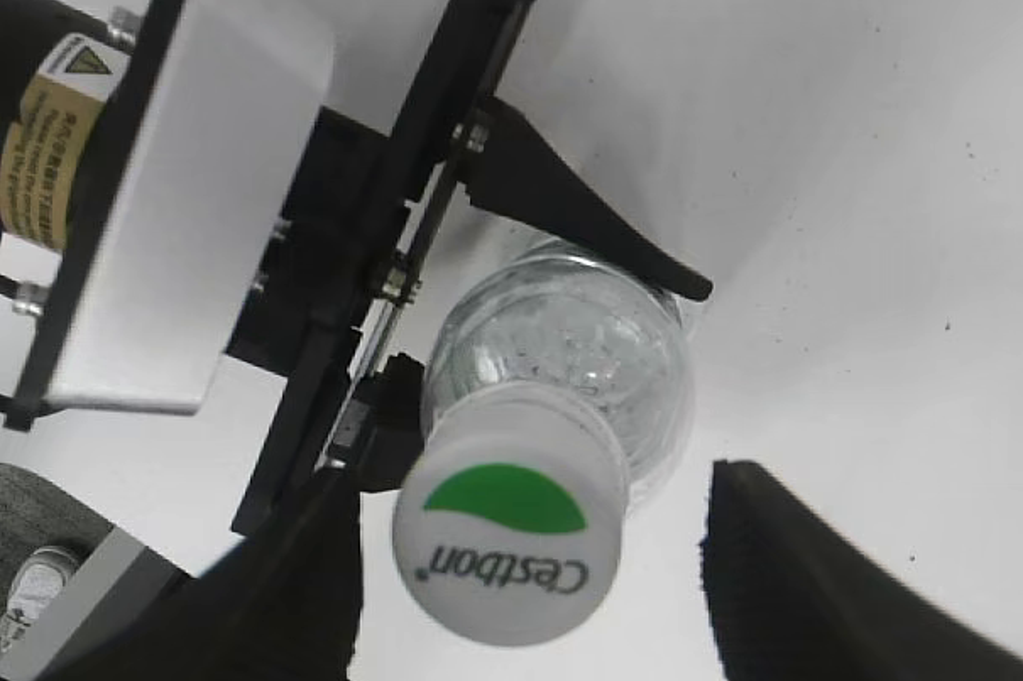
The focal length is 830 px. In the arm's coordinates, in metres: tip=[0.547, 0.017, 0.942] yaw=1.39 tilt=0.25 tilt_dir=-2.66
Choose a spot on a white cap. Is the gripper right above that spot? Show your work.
White cap: at (508, 536)
Where the gripper would land: (535, 525)
Gap right in the picture ≈ -0.002 m
Gap up in the picture ≈ 0.005 m
Picture right, in the arm's axes = (cos(yaw), sin(yaw)) = (cos(1.39), sin(1.39)) = (0.180, 0.984)
Picture up, in the arm's axes = (-sin(yaw), cos(yaw)) = (-0.984, 0.180)
Move = gap right * picture right + gap up * picture up = -0.002 * (0.180, 0.984) + 0.005 * (-0.984, 0.180) = (-0.005, -0.001) m
Target = tip + move = (0.547, 0.017) + (-0.005, -0.001) = (0.542, 0.016) m
Length of the move = sqrt((-0.005)^2 + (-0.001)^2) = 0.005 m
Lined up (within 0.02 m)? 0.005 < 0.02, so yes
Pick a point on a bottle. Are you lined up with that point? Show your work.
Bottle: at (584, 340)
Where the gripper would land: (535, 525)
Gap right in the picture ≈ 0.003 m
Gap up in the picture ≈ 0.017 m
Picture right, in the arm's axes = (cos(yaw), sin(yaw)) = (cos(1.39), sin(1.39)) = (0.180, 0.984)
Picture up, in the arm's axes = (-sin(yaw), cos(yaw)) = (-0.984, 0.180)
Move = gap right * picture right + gap up * picture up = 0.003 * (0.180, 0.984) + 0.017 * (-0.984, 0.180) = (-0.016, 0.006) m
Target = tip + move = (0.547, 0.017) + (-0.016, 0.006) = (0.531, 0.023) m
Length of the move = sqrt((-0.016)^2 + 0.006^2) = 0.017 m
Lined up (within 0.02 m)? 0.017 < 0.02, so yes
